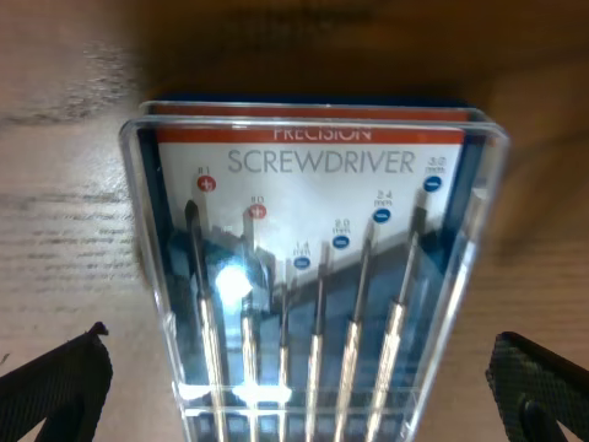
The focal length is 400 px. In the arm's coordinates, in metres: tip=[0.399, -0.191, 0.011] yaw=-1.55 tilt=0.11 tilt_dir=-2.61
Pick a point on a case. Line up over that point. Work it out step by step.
Case: pixel (312, 204)
Where the gripper would land: (292, 320)
Error right in the picture ≈ 0.005 m
Error up in the picture ≈ 0.035 m
Picture right, in the arm's axes = (cos(yaw), sin(yaw)) = (cos(-1.55), sin(-1.55)) = (0.021, -1.000)
Picture up, in the arm's axes = (-sin(yaw), cos(yaw)) = (1.000, 0.021)
Move = error right × picture right + error up × picture up = 0.005 × (0.021, -1.000) + 0.035 × (1.000, 0.021) = (0.035, -0.004) m
Goal = tip + move = (0.399, -0.191) + (0.035, -0.004) = (0.434, -0.195) m
Distance to move = √(0.035² + (-0.004)²) = 0.035 m
Already lined up (within 0.02 m)? 0.035 ≥ 0.02, so no
